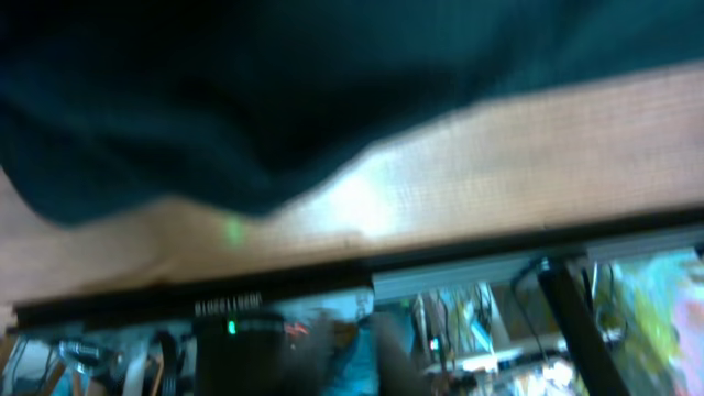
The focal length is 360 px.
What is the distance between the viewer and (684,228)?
0.282 meters

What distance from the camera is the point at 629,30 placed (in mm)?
126

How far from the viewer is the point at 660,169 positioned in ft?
0.716

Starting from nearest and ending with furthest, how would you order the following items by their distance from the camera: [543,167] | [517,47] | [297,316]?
[517,47] < [543,167] < [297,316]

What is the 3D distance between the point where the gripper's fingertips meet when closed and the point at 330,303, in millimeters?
166

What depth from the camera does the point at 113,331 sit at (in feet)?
0.796

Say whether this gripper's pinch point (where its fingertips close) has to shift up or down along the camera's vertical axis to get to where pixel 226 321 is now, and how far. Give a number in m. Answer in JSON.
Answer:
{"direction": "down", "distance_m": 0.048}

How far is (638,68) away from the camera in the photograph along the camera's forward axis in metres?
0.143

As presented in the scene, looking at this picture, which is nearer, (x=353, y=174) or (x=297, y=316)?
(x=353, y=174)

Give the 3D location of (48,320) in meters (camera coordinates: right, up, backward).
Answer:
(-0.210, -0.084, -0.244)

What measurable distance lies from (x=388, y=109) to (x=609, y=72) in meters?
0.091

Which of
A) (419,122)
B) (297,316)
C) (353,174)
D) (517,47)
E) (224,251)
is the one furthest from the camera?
(297,316)

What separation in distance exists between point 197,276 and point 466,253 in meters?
0.197

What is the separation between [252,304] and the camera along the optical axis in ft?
0.791

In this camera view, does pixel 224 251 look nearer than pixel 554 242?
Yes

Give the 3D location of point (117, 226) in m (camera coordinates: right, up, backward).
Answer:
(-0.123, -0.014, -0.184)

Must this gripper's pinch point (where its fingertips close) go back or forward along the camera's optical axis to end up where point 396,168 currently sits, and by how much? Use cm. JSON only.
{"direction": "forward", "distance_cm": 8.3}

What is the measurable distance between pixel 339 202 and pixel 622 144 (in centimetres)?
15.5

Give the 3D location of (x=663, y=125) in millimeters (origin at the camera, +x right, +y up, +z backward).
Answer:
(159, 37, -181)

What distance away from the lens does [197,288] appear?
9.88 inches

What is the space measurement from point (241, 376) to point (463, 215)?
0.571ft

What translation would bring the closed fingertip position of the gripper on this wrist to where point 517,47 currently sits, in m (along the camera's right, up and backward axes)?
(0.059, 0.088, -0.031)

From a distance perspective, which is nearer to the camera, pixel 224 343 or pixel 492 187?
pixel 492 187

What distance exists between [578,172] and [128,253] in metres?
0.269

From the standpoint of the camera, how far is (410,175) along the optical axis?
0.608ft

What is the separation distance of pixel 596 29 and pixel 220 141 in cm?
14.0

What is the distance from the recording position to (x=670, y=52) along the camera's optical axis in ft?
0.452
